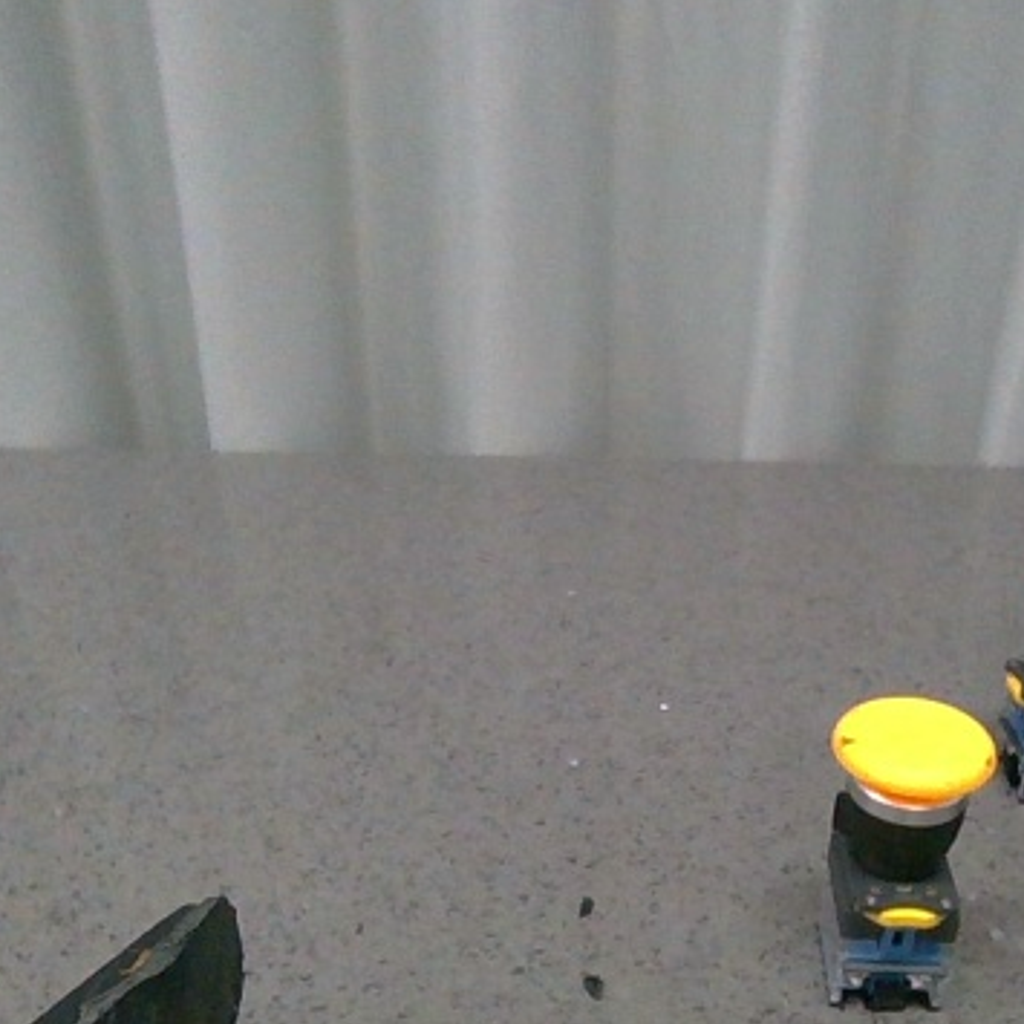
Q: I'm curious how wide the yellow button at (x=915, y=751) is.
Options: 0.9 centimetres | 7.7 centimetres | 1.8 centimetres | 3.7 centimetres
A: 3.7 centimetres
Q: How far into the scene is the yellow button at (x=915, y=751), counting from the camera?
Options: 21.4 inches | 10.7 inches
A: 10.7 inches
